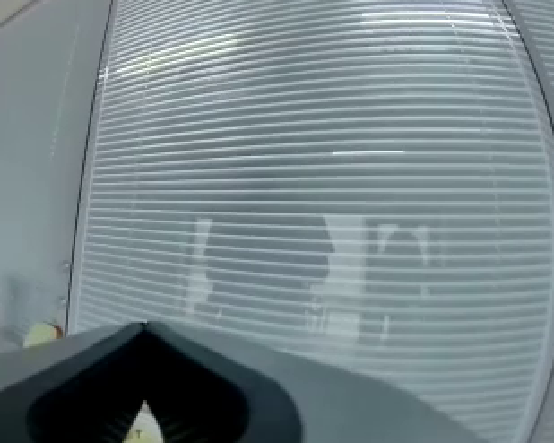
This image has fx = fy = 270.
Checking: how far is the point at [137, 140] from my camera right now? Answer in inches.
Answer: 22.4 in
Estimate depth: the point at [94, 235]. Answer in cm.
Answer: 55.4 cm
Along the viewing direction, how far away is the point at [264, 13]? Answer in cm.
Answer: 57.7 cm
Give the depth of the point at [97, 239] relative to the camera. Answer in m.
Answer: 0.552 m
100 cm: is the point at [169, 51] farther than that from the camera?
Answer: no
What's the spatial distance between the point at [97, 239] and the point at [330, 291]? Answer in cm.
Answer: 52.5 cm
